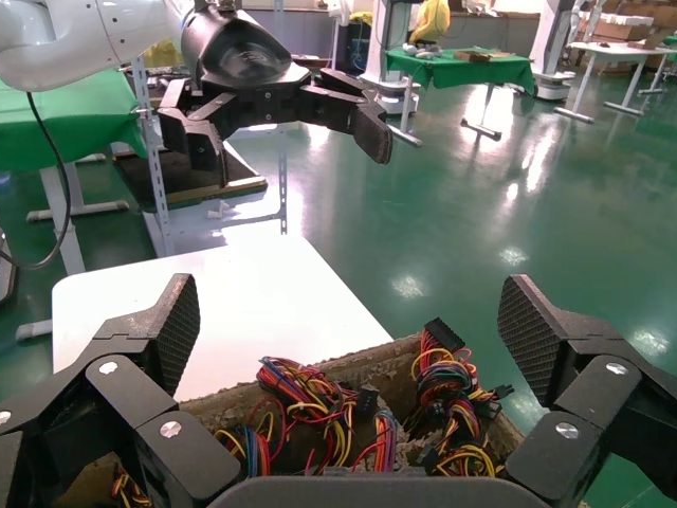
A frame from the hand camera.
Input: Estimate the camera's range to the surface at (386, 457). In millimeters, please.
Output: 362 millimeters
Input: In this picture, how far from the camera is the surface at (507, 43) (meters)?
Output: 7.337 meters
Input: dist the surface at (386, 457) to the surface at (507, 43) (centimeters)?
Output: 820.2 centimeters
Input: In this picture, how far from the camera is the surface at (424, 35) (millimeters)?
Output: 6678 millimeters
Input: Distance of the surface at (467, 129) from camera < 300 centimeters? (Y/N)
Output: N
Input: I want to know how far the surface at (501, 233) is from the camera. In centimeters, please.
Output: 266.8 centimeters
